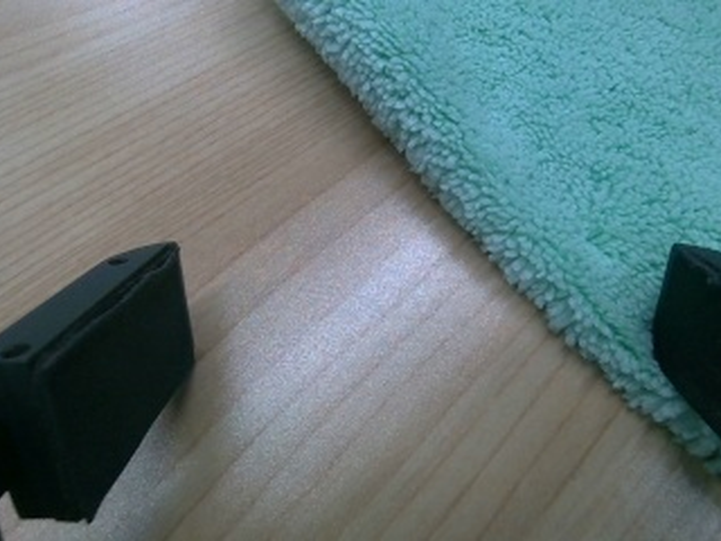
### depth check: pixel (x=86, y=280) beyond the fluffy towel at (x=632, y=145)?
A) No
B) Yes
A)

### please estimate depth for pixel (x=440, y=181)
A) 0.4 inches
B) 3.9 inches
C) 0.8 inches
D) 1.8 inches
B)

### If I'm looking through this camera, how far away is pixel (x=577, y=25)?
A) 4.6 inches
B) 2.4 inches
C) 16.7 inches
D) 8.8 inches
A)

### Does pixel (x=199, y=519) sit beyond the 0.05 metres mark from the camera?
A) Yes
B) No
A)

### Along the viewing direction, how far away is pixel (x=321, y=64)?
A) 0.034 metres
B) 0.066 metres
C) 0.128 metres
C)

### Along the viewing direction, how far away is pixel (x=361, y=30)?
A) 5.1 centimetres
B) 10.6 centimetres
B)

